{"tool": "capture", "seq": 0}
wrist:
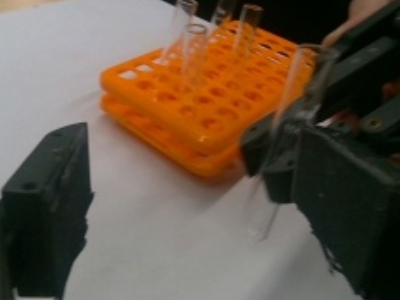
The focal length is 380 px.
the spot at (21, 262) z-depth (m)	0.072
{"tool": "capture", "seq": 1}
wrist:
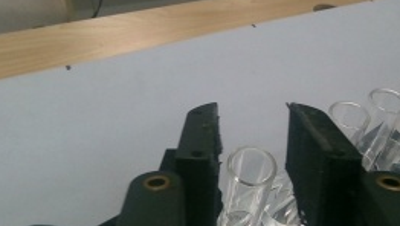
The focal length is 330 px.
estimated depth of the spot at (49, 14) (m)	1.644
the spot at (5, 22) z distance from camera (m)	1.574
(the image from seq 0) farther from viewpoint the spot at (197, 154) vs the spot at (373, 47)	spot at (197, 154)
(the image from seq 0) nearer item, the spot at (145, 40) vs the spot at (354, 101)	spot at (354, 101)
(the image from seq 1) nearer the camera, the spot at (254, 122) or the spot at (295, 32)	spot at (254, 122)
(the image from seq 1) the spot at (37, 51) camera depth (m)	0.347
